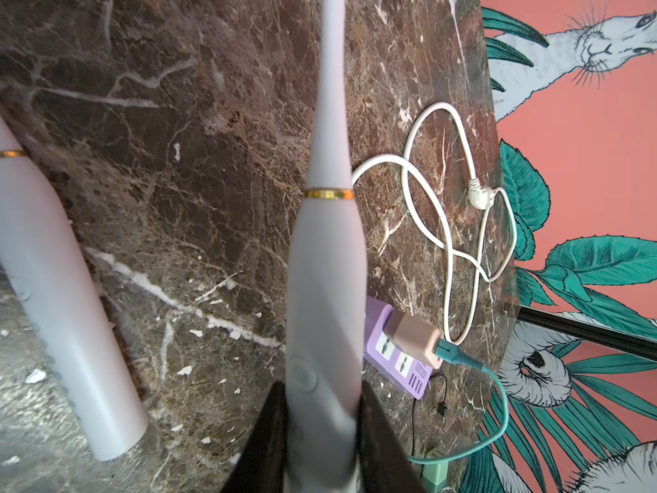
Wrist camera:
Query: Can you see whether the purple power strip at pixel (407, 372) or the pink adapter at pixel (409, 337) is farther from the camera?
Result: The purple power strip
Query: Report the depth value at point (221, 54). [mm]
Result: Around 162 millimeters
Query: Please report the distance between the lens and point (440, 441). [mm]
Result: Around 511 millimeters
Query: Say the depth of point (531, 434). [mm]
Result: Around 695 millimeters
